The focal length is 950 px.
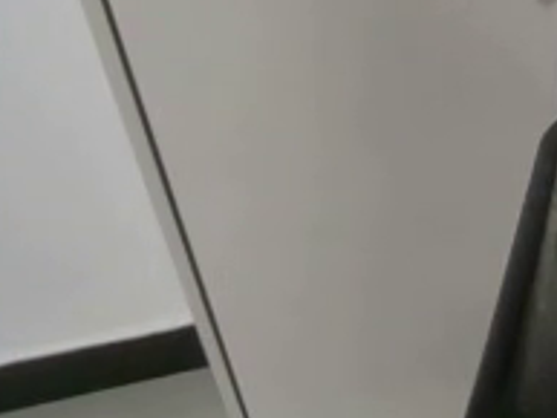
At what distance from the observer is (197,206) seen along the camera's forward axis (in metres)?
0.536

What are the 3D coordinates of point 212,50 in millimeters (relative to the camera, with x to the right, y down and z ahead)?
(-29, -75, 469)

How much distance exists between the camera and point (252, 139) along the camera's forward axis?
51.2 cm

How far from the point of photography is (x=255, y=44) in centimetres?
47.2

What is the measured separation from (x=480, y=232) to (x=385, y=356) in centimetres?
12.5

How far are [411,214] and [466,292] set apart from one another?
0.095 meters

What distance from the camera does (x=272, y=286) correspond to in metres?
0.594

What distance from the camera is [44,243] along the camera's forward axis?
91.1cm

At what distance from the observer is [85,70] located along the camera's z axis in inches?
30.91

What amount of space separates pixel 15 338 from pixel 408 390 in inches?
17.37

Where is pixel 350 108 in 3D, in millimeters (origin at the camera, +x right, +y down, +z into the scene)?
(39, -53, 508)

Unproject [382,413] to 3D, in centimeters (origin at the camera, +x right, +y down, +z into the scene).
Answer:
(7.8, 15.3, 71.6)

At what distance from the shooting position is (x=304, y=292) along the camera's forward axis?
60.4 cm

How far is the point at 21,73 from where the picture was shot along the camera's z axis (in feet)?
2.579

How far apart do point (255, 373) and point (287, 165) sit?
17.8 centimetres

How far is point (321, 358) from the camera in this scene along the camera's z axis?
25.79 inches
